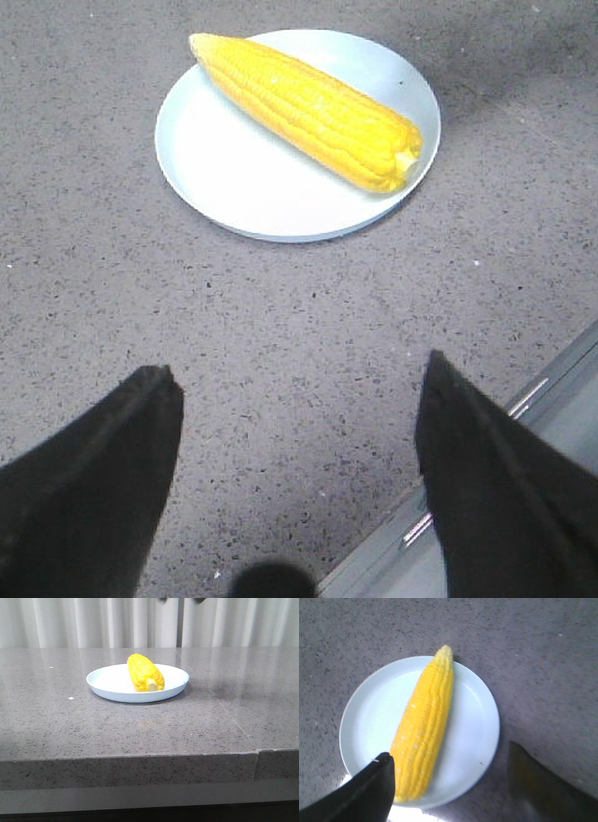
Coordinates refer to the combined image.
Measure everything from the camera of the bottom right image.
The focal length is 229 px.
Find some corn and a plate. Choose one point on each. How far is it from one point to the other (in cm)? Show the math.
Corn: pixel (425, 724), depth ~ 23.5 cm
Plate: pixel (472, 719), depth ~ 27.8 cm
Difference across the image ~ 5.2 cm
Depth difference = 27.8 - 23.5 = 4.3 cm
Total distance = sqrt(difference across the image**2 + depth difference**2) = sqrt(5.2**2 + 4.3**2) = 6.7 cm
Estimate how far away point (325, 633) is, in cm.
33.9
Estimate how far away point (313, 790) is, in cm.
26.8
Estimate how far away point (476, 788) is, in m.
0.258
